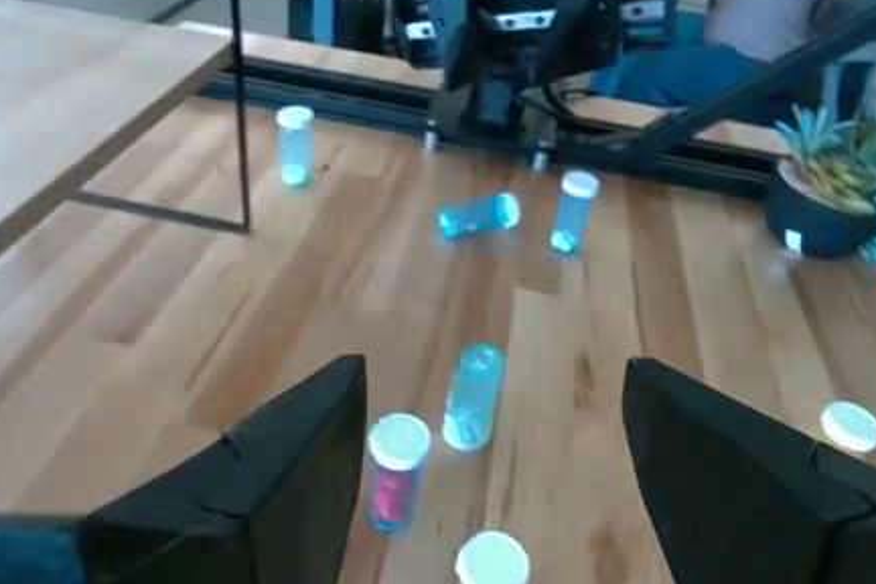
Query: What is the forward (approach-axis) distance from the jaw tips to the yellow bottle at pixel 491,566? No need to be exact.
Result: 10 cm
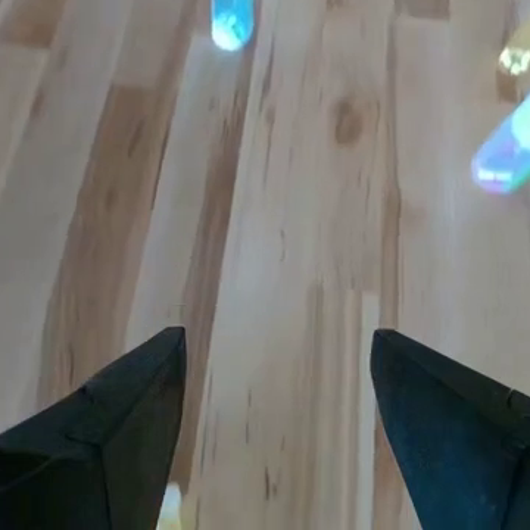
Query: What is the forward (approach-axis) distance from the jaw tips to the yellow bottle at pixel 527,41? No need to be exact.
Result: 23 cm
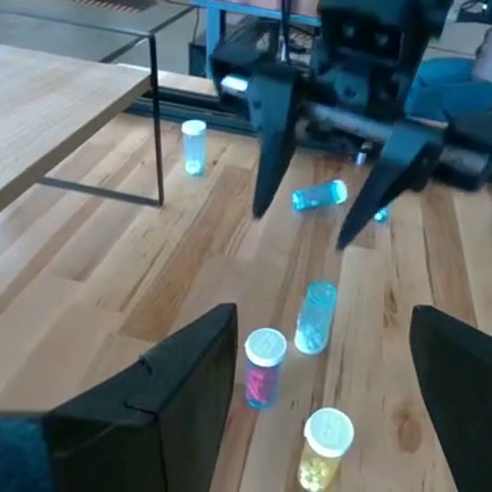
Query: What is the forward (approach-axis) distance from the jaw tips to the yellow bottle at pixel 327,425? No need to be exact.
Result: 11 cm
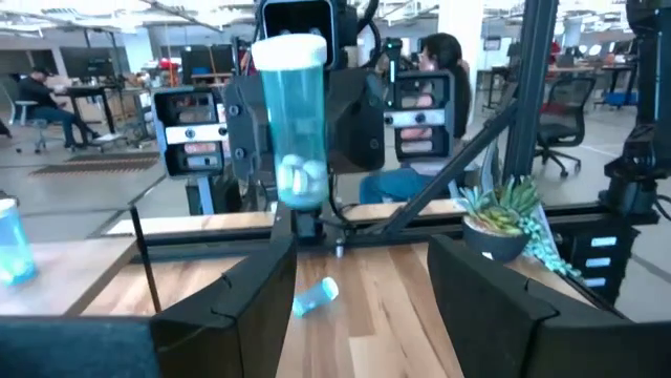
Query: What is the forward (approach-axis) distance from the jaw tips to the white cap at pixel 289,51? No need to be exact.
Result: 3 cm
